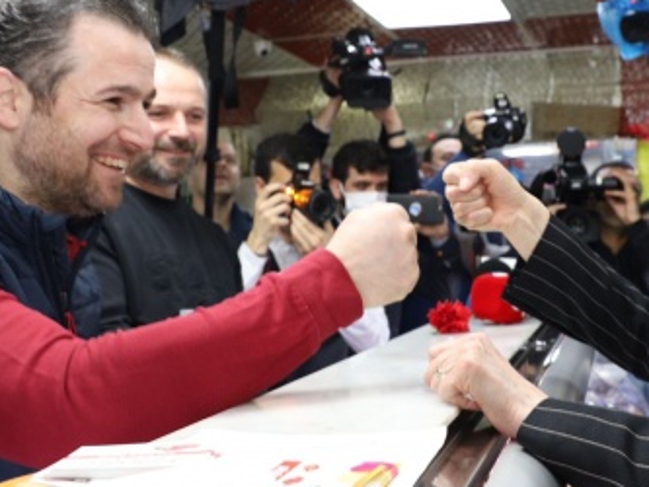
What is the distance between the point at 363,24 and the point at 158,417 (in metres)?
4.14

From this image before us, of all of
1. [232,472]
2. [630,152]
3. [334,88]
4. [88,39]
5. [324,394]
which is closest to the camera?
[232,472]

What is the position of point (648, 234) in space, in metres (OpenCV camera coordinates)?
(1.30, -0.03, 3.05)

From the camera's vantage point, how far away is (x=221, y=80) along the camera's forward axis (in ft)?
10.0

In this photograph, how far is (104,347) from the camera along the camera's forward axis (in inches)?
42.4

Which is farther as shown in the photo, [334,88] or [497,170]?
[334,88]

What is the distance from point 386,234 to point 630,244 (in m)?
2.15

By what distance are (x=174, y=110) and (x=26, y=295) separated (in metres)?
1.17

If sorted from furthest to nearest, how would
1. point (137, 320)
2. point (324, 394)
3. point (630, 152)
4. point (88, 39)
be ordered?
point (630, 152), point (137, 320), point (88, 39), point (324, 394)

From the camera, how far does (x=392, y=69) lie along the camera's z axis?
627 centimetres

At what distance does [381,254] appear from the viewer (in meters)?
1.23

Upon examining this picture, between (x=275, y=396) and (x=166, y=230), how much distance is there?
112 centimetres

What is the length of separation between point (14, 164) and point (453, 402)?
88cm

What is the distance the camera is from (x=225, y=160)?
13.3ft

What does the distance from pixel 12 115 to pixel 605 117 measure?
5565mm

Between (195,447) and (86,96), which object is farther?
(86,96)

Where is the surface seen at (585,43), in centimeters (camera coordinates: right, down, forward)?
(194, -148, 558)

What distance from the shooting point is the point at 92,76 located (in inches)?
57.5

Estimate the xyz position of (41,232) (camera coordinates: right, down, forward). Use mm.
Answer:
(-465, -22, 1389)

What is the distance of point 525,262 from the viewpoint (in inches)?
59.4

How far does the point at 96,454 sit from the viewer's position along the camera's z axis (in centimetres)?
87

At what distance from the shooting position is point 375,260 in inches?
48.1

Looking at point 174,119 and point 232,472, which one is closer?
point 232,472
